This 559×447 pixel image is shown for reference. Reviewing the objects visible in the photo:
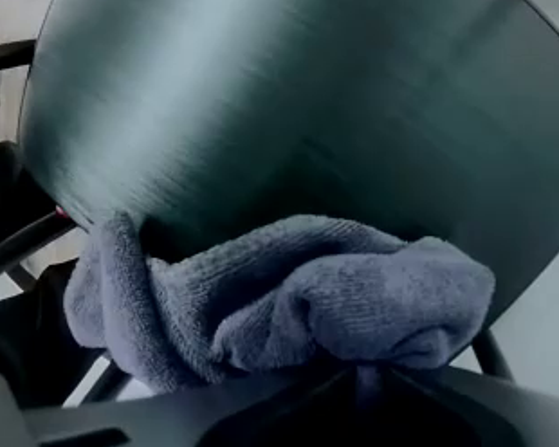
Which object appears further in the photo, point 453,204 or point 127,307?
point 127,307

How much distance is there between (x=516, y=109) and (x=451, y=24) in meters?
0.034

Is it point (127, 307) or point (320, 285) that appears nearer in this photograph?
point (320, 285)

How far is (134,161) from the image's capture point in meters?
0.102

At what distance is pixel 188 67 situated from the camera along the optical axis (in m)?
0.086

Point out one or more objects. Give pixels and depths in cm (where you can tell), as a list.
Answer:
- black router (314, 69): 7.6 cm
- bunched grey-blue cloth (285, 300)

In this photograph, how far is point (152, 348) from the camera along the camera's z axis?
0.114 meters

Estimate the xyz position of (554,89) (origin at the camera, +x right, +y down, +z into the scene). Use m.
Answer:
(0.083, -0.045, 0.052)

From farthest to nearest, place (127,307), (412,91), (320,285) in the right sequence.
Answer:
(127,307), (320,285), (412,91)

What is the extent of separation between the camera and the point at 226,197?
0.096 m

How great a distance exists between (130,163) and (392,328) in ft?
0.365

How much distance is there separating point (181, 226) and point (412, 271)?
3.34 inches

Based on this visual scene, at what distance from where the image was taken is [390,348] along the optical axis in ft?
0.276

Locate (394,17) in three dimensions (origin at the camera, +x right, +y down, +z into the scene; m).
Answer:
(0.029, -0.061, 0.063)

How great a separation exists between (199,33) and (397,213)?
8.8 cm

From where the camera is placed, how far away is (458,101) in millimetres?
65

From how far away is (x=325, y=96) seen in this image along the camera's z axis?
7.8cm

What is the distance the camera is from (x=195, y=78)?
0.087 metres
